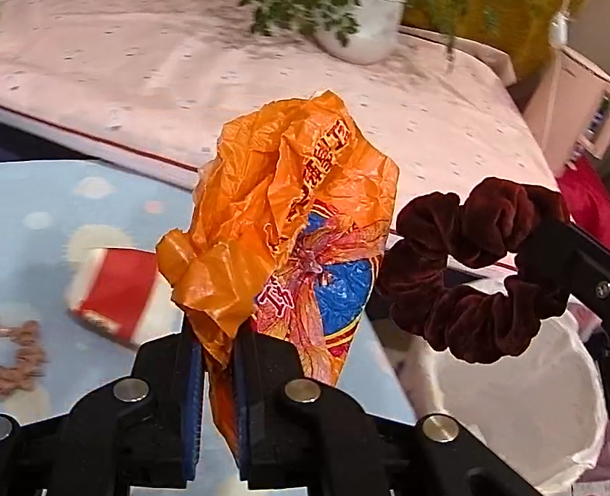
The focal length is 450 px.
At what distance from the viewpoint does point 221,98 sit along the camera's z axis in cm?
53.8

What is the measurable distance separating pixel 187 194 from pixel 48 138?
0.173m

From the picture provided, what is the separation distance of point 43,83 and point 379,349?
47.1cm

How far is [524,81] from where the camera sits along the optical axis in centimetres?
91.9

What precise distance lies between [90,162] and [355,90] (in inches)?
16.71

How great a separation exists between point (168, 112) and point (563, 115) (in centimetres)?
74.7

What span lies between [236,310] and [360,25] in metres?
0.699

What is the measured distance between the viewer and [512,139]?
74.5cm

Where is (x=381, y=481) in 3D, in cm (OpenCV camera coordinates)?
(1.4, 3.7, 6.4)

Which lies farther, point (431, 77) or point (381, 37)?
point (431, 77)

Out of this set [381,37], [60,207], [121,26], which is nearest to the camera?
[60,207]

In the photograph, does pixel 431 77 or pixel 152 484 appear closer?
pixel 152 484

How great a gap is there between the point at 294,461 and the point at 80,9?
32.27 inches

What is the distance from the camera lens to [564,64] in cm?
71.7

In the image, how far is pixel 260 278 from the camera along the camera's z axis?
0.115m

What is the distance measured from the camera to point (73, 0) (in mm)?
653

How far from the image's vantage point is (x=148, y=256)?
34.8cm

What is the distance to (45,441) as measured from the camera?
69 mm

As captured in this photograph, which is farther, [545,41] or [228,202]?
[545,41]

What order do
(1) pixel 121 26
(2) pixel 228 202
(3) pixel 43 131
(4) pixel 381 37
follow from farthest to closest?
(4) pixel 381 37 > (1) pixel 121 26 > (3) pixel 43 131 > (2) pixel 228 202

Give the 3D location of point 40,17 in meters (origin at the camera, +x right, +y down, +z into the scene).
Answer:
(-0.431, -0.380, 0.574)

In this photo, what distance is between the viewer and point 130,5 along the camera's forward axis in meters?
0.689

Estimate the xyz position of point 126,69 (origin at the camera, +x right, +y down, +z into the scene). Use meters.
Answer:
(-0.235, -0.239, 0.529)
